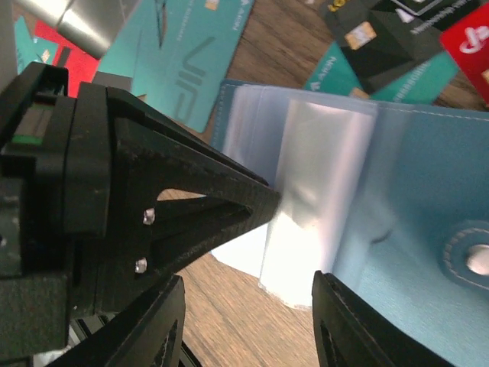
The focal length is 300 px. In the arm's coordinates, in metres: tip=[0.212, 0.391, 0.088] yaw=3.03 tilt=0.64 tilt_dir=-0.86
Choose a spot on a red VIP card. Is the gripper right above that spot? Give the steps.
Red VIP card: at (466, 40)
Spot straight below the gripper: (296, 257)
Offset right in the image: about 0.064 m
Offset up in the image: about 0.092 m
Image right, in the arm's axes = (cos(yaw), sin(yaw)) = (cos(3.03), sin(3.03)) = (-0.994, 0.111)
Image up, in the arm's axes = (-sin(yaw), cos(yaw)) = (-0.111, -0.994)
Move = offset right * image right + offset up * image up = 0.064 * (-0.994, 0.111) + 0.092 * (-0.111, -0.994) = (-0.074, -0.084) m
Target = tip + move = (0.212, 0.391) + (-0.074, -0.084) = (0.138, 0.307) m
Distance to move = sqrt((-0.074)^2 + (-0.084)^2) = 0.112 m
Lined up (within 0.02 m)? 0.112 >= 0.02, so no
